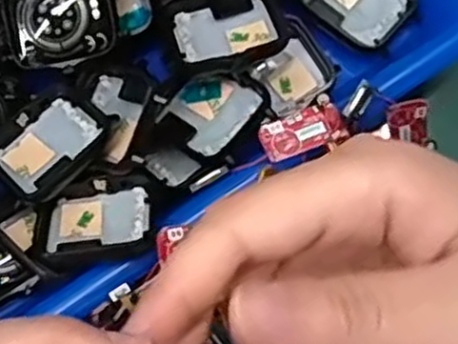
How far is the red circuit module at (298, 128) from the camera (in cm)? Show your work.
Edge pixels: (263, 152), (342, 118)
True span ≈ 3.0 cm
Span in pixels = sqrt((342 - 263)^2 + (152 - 118)^2) = 86 px
Focal length ≈ 750 px
Distance from the camera = focal length * true span / span in pixels = 750 * 3.0 / 86 = 26.2 cm
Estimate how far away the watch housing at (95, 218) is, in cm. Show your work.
Edge pixels: (39, 228), (152, 227)
True span ≈ 3.9 cm
Span in pixels = sqrt((152 - 39)^2 + (228 - 227)^2) = 113 px
Distance from the camera = focal length * true span / span in pixels = 750 * 3.9 / 113 = 25.9 cm
